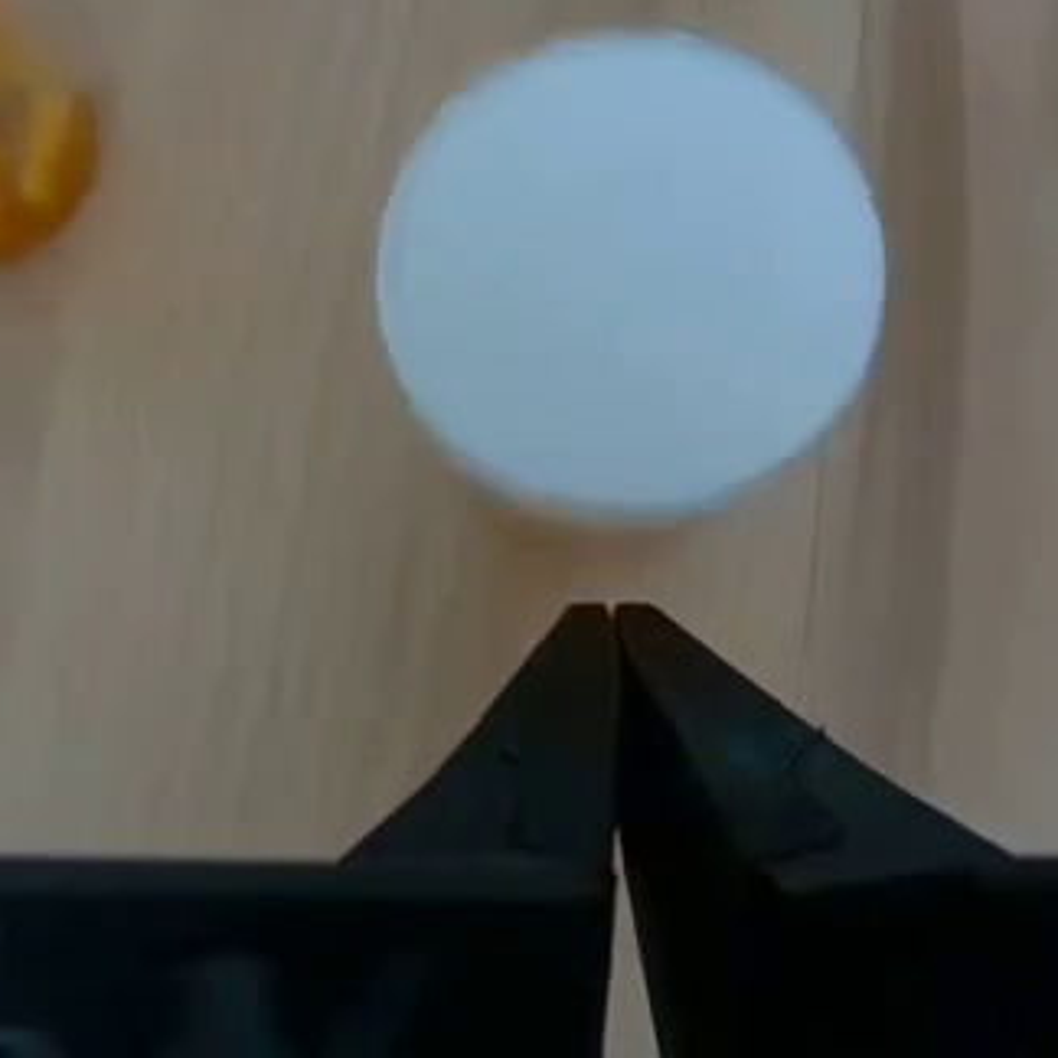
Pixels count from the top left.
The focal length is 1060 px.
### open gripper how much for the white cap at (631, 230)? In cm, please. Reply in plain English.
It measures about 4.3 centimetres.

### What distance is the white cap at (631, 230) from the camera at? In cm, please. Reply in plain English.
9.2 centimetres or so.

